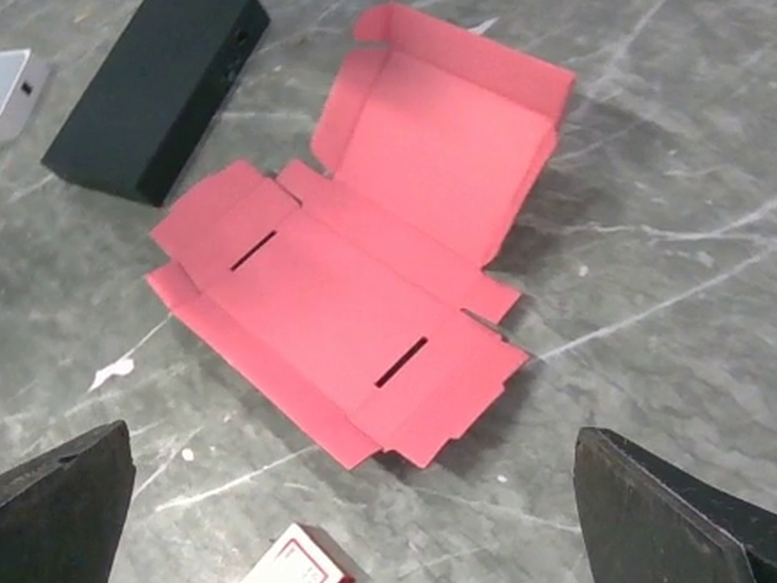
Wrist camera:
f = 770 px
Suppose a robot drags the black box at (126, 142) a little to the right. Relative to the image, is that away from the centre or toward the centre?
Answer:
toward the centre
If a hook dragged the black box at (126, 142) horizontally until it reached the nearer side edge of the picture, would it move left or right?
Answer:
left
